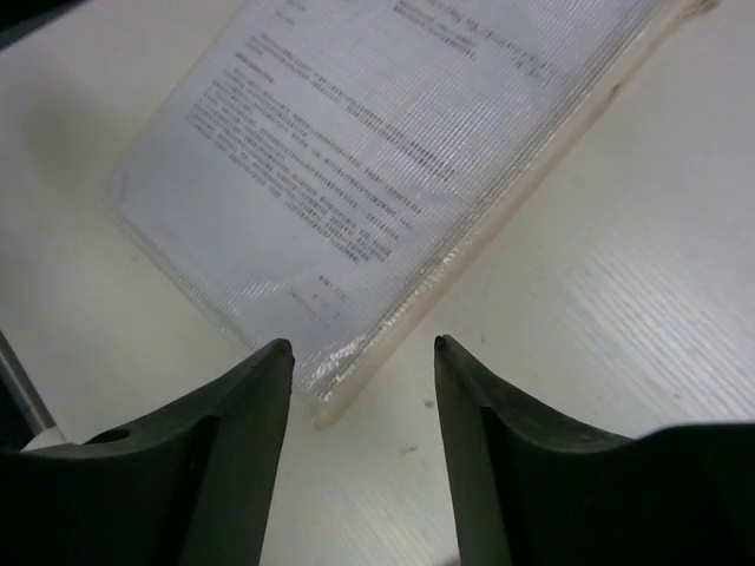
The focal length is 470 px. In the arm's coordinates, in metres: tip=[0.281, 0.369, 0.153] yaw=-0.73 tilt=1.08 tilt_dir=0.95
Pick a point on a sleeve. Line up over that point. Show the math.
Sleeve: at (389, 153)
Going straight down, the gripper lands at: (415, 360)
Error right in the picture ≈ -0.011 m
Error up in the picture ≈ 0.122 m
Picture right, in the arm's axes = (cos(yaw), sin(yaw)) = (cos(-0.73), sin(-0.73)) = (0.745, -0.667)
Picture up, in the arm's axes = (-sin(yaw), cos(yaw)) = (0.667, 0.745)
Move = error right × picture right + error up × picture up = -0.011 × (0.745, -0.667) + 0.122 × (0.667, 0.745) = (0.073, 0.098) m
New position = tip + move = (0.281, 0.369) + (0.073, 0.098) = (0.354, 0.467) m
Distance to move = √(0.073² + 0.098²) = 0.122 m
Lined up before moving (within 0.02 m)? 0.122 ≥ 0.02, so no
